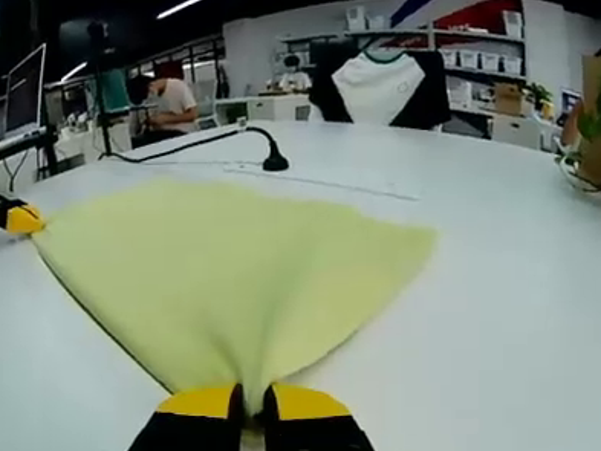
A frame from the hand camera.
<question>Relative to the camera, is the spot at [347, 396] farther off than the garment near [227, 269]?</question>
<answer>no</answer>
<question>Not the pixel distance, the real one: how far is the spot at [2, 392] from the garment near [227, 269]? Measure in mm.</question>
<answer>162</answer>
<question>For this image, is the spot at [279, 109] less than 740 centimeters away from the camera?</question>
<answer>yes</answer>
